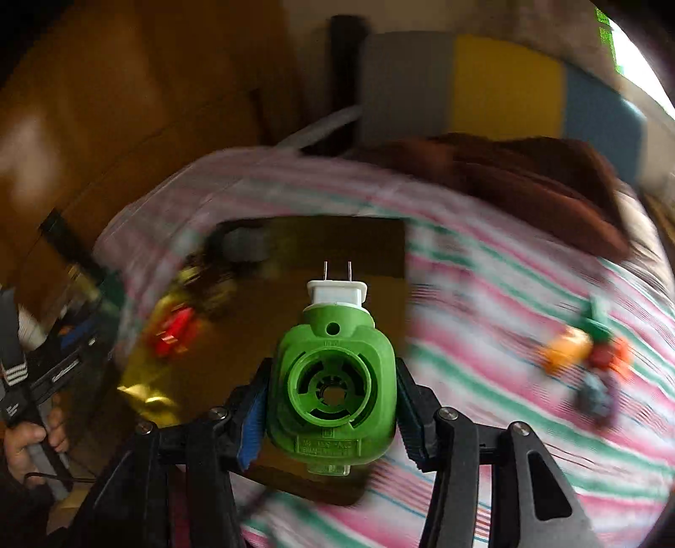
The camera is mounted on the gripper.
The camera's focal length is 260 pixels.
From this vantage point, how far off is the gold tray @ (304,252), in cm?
~34.3 cm

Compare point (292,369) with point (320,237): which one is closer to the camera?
point (292,369)

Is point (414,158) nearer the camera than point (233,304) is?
no

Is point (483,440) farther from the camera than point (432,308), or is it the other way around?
point (432,308)

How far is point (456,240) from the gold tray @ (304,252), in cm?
~20.6 cm

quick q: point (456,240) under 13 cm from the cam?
no

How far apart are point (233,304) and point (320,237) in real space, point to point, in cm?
~14.0 cm

